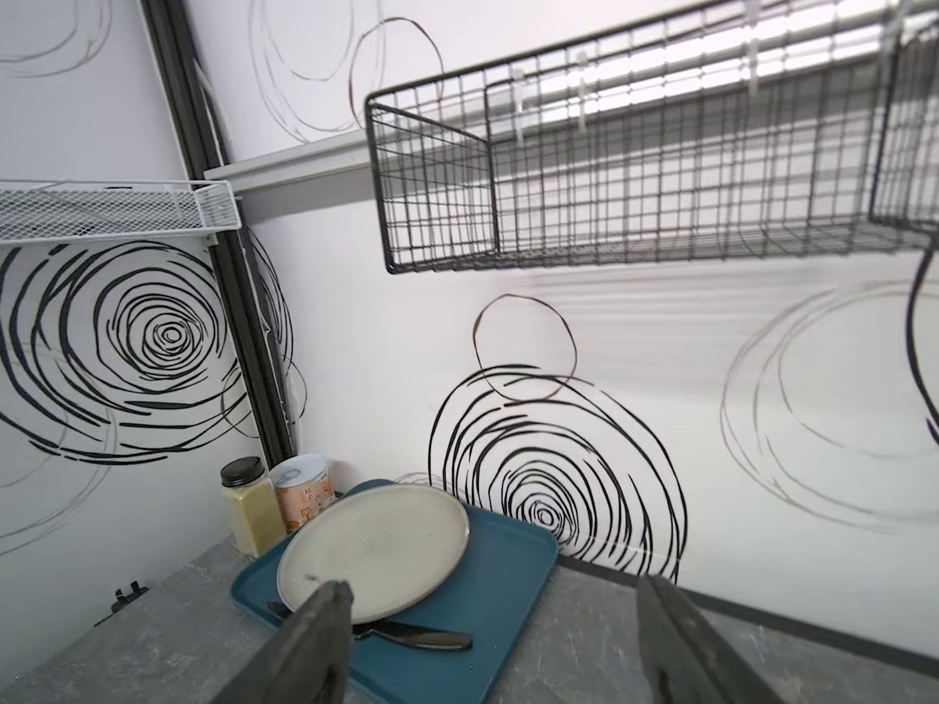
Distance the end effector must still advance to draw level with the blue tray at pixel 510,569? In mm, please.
230 mm
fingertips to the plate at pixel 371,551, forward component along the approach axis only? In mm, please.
262 mm
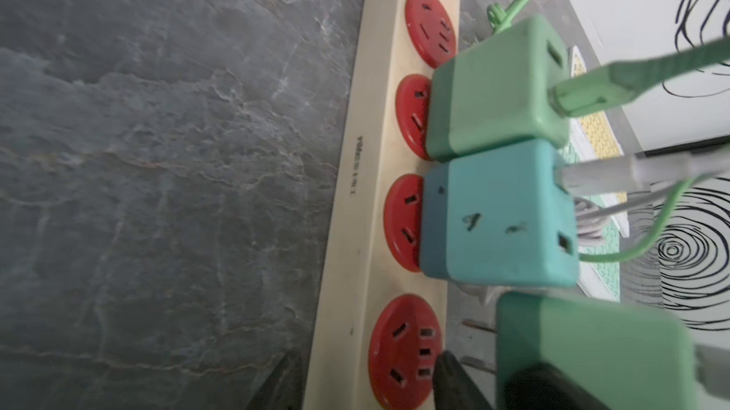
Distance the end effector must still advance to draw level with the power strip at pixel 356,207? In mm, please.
40 mm
